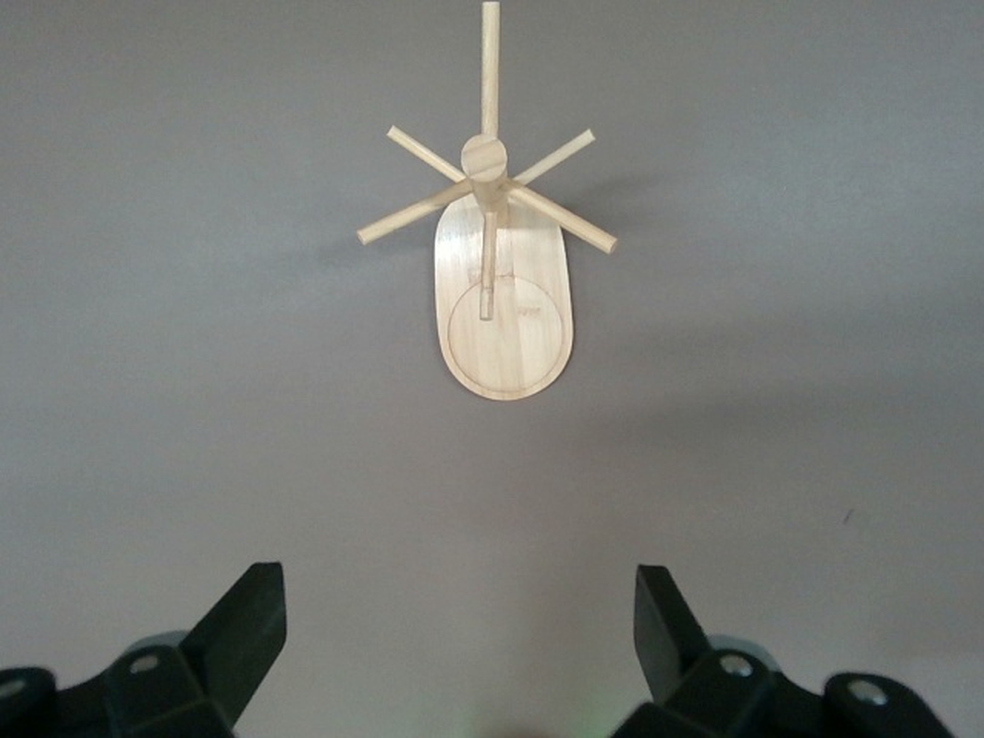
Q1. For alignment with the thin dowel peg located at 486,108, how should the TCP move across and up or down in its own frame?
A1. 0.4 cm right / 20.3 cm up

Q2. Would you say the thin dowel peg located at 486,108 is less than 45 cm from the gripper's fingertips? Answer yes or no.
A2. yes

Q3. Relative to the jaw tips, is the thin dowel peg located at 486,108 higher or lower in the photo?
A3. higher

